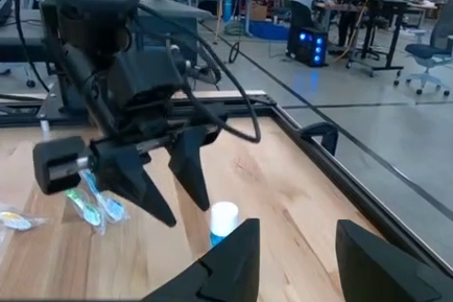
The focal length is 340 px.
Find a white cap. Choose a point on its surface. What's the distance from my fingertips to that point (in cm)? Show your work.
Where the fingertips would meet: pixel (299, 232), depth ≈ 10.9 cm
White cap: pixel (222, 210), depth ≈ 27.8 cm
Forward = object depth − fingertip depth = 27.8 − 10.9 = 16.9 cm
Right of the fingertips ≈ -4.6 cm
Down from the fingertips ≈ 1.1 cm
Distance = √(forward² + right² + down²) = √(16.9² + (-4.6)² + 1.1²) = 17.5 cm
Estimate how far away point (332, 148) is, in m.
0.627
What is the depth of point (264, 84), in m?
3.820
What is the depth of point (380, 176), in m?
2.291
